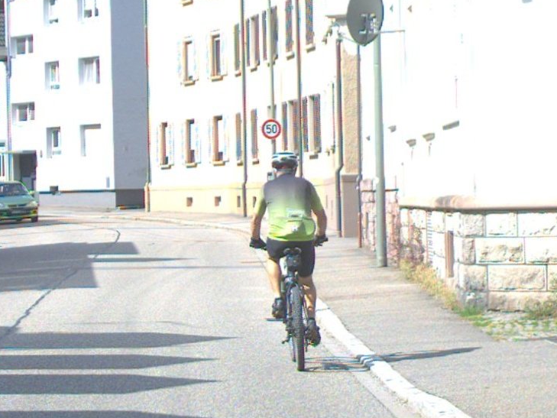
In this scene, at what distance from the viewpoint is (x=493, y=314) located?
26.9 meters

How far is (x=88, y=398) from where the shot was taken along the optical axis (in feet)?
60.9

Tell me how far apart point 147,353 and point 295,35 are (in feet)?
182

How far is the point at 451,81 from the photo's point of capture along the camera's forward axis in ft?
109

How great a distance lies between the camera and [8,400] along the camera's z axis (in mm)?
18416

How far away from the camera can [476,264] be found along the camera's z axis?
95.5 ft

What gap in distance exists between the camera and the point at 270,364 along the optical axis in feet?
72.1

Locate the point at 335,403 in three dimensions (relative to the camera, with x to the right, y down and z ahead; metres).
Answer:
(0.39, 1.34, 18.18)

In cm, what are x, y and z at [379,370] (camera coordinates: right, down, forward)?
(82, 130, 2131)

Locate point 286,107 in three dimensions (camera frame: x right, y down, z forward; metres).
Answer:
(0.25, -3.08, 79.90)

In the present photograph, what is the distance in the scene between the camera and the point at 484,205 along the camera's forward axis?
27041 millimetres

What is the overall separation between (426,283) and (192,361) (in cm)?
1093

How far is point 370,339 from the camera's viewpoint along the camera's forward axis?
24.5 meters

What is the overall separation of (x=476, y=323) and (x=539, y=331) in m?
1.57

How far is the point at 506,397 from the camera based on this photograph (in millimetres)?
17351

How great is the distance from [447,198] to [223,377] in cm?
1258

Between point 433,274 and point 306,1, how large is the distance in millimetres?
42017
